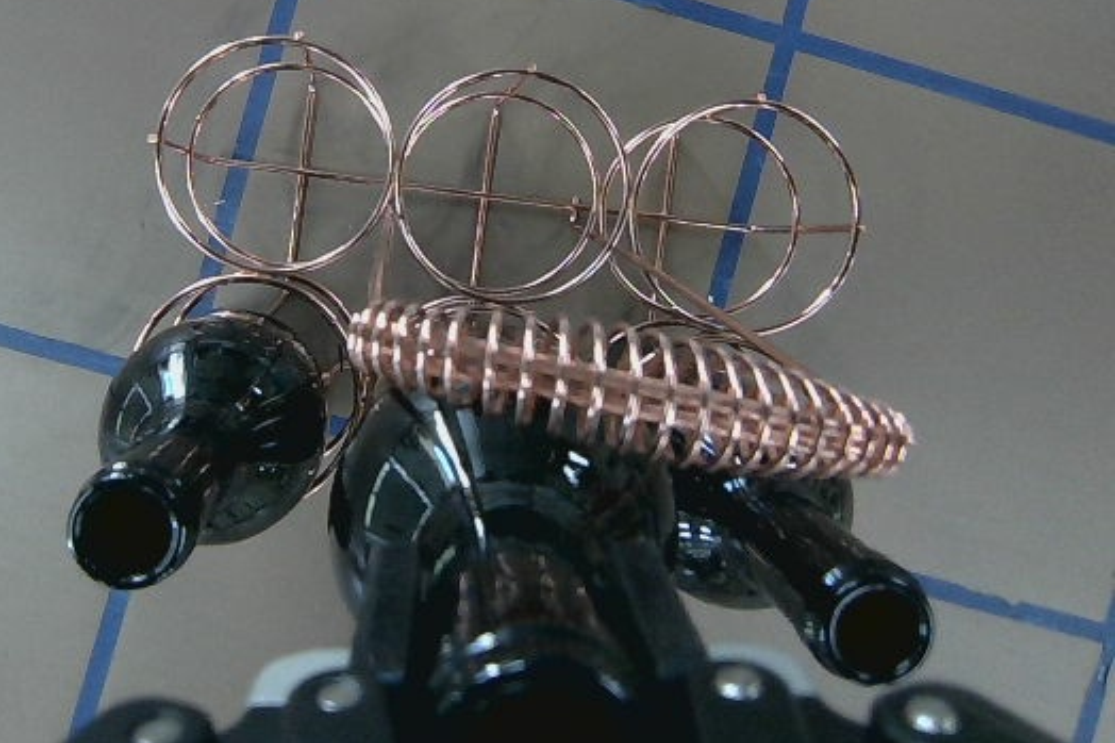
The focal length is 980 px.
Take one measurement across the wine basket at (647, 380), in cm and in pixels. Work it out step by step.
Physical size ≈ 31.5 cm
Opposite edges: (208, 261), (857, 250)
Apparent size = √((857 - 208)² + (261 - 250)²) = 649 px
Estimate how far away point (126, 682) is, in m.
0.47
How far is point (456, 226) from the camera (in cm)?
47.4
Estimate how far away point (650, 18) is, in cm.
47.5
